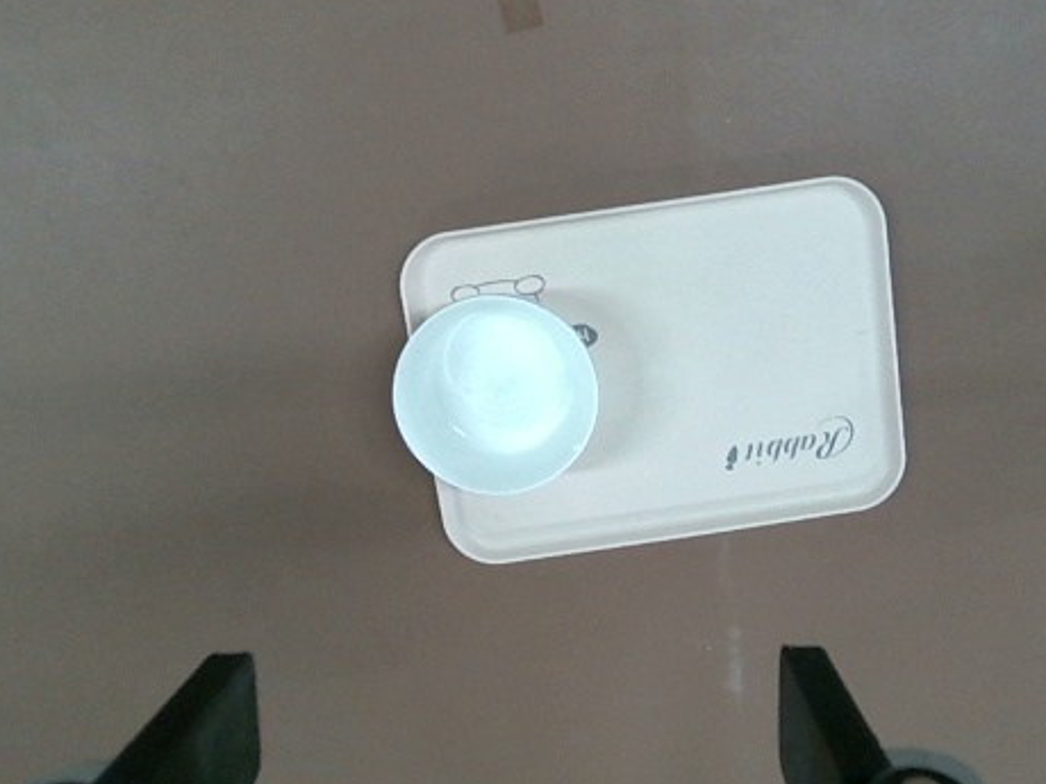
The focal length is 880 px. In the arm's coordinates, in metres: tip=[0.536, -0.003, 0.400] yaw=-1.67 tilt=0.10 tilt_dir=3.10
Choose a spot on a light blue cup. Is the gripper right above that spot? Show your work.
Light blue cup: at (496, 396)
Where the gripper would land: (556, 321)
Gap right in the picture: about -0.039 m
Gap up in the picture: about -0.051 m
Picture right, in the arm's axes = (cos(yaw), sin(yaw)) = (cos(-1.67), sin(-1.67)) = (-0.099, -0.995)
Picture up, in the arm's axes = (-sin(yaw), cos(yaw)) = (0.995, -0.099)
Move = gap right * picture right + gap up * picture up = -0.039 * (-0.099, -0.995) + (-0.051) * (0.995, -0.099) = (-0.047, 0.044) m
New position = tip + move = (0.536, -0.003) + (-0.047, 0.044) = (0.489, 0.041) m
Length of the move = sqrt((-0.047)^2 + 0.044^2) = 0.064 m
Lined up (within 0.02 m)? 0.064 >= 0.02, so no
